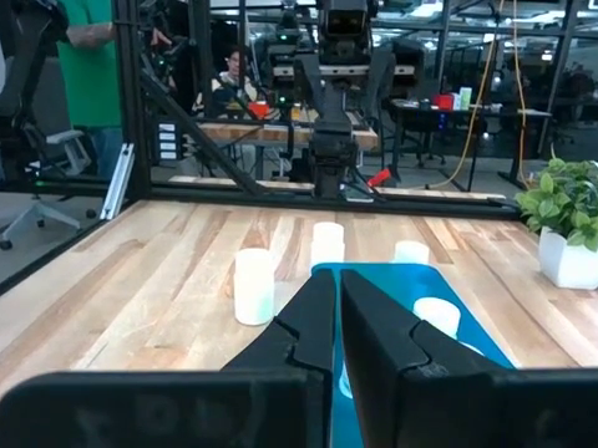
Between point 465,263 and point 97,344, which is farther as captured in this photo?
point 465,263

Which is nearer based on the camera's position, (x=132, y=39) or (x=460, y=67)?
(x=132, y=39)

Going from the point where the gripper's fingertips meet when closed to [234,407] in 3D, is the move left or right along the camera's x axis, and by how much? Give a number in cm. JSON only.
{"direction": "left", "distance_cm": 1.9}

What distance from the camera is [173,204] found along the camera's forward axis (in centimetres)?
76.4

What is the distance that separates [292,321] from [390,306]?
0.02 metres

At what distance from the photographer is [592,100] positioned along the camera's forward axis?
3.97m

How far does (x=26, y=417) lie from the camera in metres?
0.04

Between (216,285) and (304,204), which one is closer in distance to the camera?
(216,285)

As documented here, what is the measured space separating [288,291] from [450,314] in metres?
0.24

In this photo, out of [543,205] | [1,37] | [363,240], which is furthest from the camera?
[1,37]

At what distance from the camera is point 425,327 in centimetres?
7.1

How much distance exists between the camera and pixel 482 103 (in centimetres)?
407.1

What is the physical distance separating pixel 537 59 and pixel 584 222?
14.889 feet

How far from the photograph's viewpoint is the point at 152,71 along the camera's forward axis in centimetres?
71.8

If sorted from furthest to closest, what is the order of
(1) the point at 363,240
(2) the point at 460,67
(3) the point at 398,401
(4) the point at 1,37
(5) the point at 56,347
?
(2) the point at 460,67
(4) the point at 1,37
(1) the point at 363,240
(5) the point at 56,347
(3) the point at 398,401

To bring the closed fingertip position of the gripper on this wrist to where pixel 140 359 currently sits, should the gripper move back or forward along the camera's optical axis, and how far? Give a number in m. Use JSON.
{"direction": "forward", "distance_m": 0.252}

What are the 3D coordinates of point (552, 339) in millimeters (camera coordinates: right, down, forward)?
(260, 118, 408)

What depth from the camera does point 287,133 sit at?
62.14 inches

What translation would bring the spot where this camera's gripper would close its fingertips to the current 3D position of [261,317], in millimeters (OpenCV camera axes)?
(-52, 78, 310)

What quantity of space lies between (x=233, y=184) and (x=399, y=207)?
0.33 m

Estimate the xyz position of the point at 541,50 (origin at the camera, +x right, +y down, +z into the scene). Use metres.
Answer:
(2.486, -1.781, 4.061)

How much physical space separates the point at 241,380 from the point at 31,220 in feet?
10.88

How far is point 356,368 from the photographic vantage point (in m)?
0.09

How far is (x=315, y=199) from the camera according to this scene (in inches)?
30.34

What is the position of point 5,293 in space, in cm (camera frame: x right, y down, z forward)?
(-32.4, 7.6, 45.1)

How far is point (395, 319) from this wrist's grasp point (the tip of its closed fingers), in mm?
34

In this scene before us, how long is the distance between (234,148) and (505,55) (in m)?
3.65
